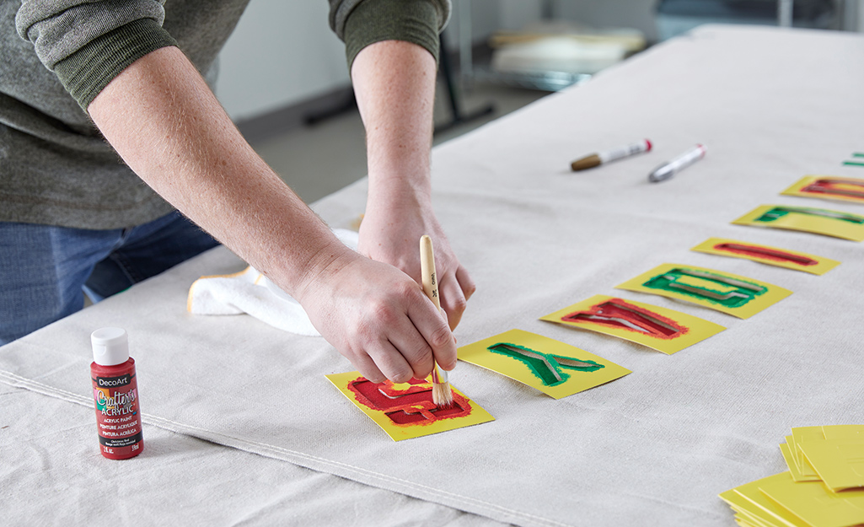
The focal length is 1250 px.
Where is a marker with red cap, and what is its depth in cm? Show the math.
Position in the image: (611, 155)
Edges: (571, 167), (650, 143)
Span in pixels = √((650 − 571)² + (167 − 143)²) = 83 px
Physical span ≈ 10.7 cm
Depth = focal length × physical span ÷ span in pixels = 1250 × 10.7 ÷ 83 = 161.1 cm
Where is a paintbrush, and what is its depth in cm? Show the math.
Position in the image: (432, 293)
Edges: (425, 234), (442, 407)
Span in pixels = √((442 − 425)² + (407 − 234)²) = 174 px
Physical span ≈ 14.6 cm
Depth = focal length × physical span ÷ span in pixels = 1250 × 14.6 ÷ 174 = 104.9 cm
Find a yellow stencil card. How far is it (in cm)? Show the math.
Position in the image: (636, 322)
Edges: (540, 317), (723, 329)
Span in pixels = √((723 − 540)² + (329 − 317)²) = 183 px
Physical span ≈ 17.3 cm
Depth = focal length × physical span ÷ span in pixels = 1250 × 17.3 ÷ 183 = 118.2 cm
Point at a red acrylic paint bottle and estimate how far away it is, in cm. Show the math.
Position in the image: (115, 395)
Edges: (107, 327), (123, 459)
Span in pixels = √((123 − 107)² + (459 − 327)²) = 133 px
Physical span ≈ 10.4 cm
Depth = focal length × physical span ÷ span in pixels = 1250 × 10.4 ÷ 133 = 97.7 cm
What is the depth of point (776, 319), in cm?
116.5
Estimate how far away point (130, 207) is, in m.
1.405
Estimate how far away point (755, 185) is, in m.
1.509
